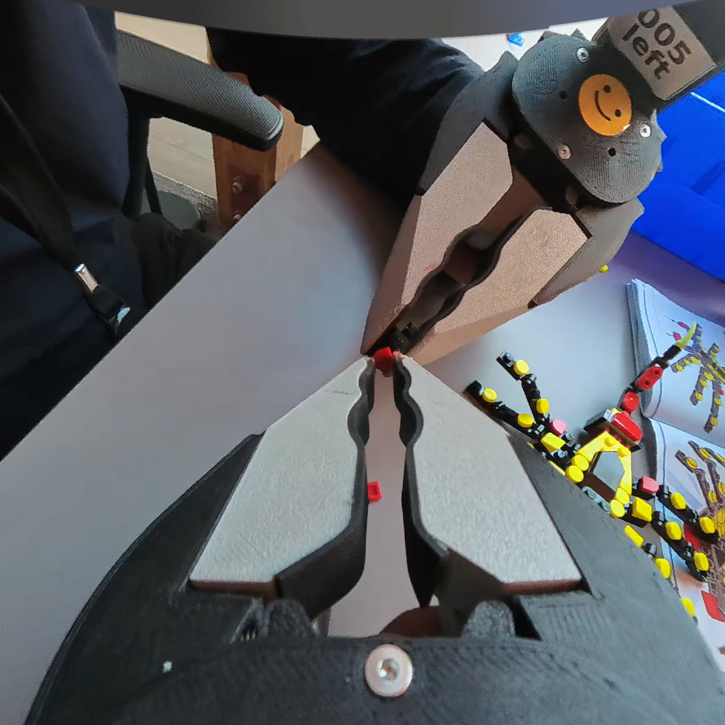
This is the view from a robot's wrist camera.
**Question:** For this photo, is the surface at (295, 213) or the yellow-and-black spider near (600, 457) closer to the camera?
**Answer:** yellow-and-black spider near (600, 457)

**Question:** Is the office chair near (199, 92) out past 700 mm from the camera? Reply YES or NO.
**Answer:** NO

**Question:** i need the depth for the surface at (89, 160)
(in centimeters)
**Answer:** 24.7

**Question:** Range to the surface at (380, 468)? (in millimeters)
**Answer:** 184

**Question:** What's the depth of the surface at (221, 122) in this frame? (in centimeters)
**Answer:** 41.7

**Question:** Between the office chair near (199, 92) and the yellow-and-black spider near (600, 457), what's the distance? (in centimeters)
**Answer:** 47.1

